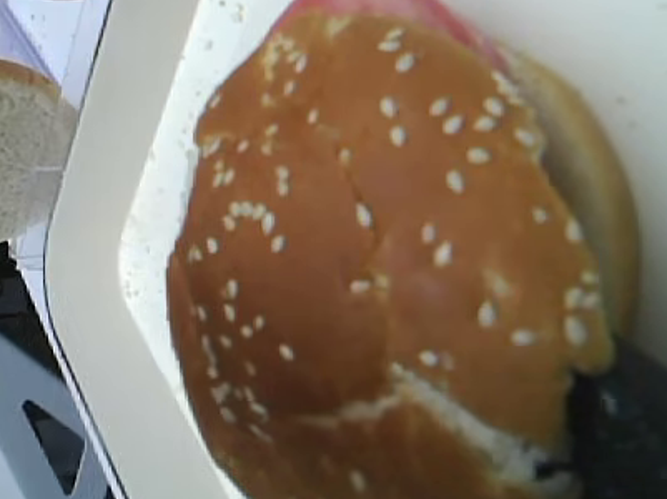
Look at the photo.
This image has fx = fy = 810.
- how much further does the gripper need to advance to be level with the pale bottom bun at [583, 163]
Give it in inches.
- Approximately 0.8 inches.
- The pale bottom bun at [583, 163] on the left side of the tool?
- No.
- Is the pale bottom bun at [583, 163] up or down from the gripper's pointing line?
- Up.
